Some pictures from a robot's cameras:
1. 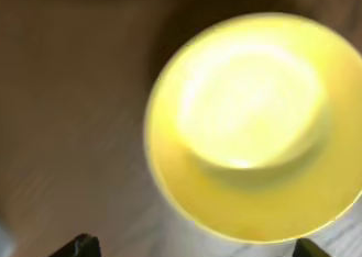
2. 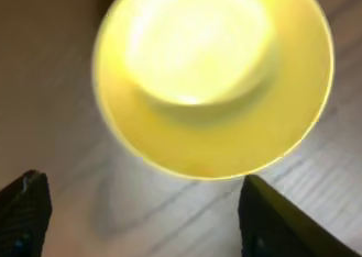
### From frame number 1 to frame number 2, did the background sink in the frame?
No

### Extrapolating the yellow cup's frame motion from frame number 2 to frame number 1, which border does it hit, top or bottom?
Bottom

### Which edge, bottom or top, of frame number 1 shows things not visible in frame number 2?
Top

